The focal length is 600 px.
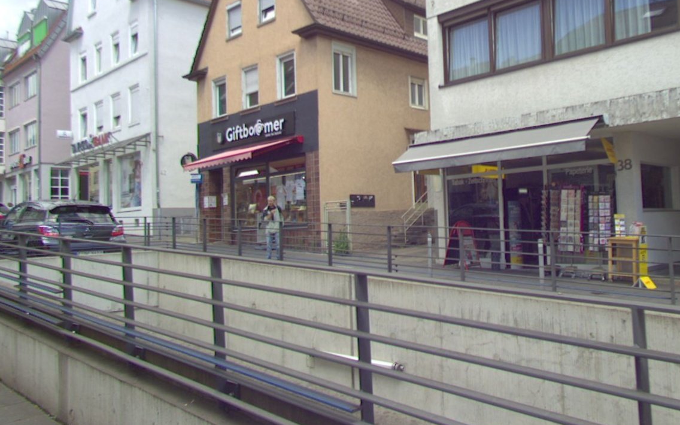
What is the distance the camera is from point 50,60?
3765cm

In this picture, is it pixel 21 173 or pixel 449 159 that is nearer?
pixel 449 159

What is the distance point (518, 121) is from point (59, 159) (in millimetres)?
32917

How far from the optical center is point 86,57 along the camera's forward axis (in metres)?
32.0

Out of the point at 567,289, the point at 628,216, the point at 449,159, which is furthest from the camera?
the point at 449,159

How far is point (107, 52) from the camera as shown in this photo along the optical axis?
30.0m

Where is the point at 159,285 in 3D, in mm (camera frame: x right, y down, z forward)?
(-2813, 1106, 9916)

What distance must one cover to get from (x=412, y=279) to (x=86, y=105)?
83.4 feet

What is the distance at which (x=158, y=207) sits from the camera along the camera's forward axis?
86.9ft

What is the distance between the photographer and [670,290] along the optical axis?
9.79m

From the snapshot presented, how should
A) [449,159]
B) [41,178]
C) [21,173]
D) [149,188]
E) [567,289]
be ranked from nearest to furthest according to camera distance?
[567,289] → [449,159] → [149,188] → [41,178] → [21,173]

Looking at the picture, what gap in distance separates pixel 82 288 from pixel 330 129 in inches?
414

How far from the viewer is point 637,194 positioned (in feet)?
36.1

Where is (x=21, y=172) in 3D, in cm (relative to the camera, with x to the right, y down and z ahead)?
(-1980, -253, 4006)

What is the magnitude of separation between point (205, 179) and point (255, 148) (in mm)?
4039

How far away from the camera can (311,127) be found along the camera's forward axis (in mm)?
18374

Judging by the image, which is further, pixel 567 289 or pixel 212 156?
pixel 212 156

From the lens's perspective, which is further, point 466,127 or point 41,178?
point 41,178

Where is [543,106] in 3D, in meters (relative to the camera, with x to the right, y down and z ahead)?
(4.42, -2.23, 12.47)

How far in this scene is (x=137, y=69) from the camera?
27.5 metres

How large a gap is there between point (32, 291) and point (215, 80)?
15081mm

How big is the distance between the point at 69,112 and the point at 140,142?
1392 cm

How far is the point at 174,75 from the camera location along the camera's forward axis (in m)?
27.3
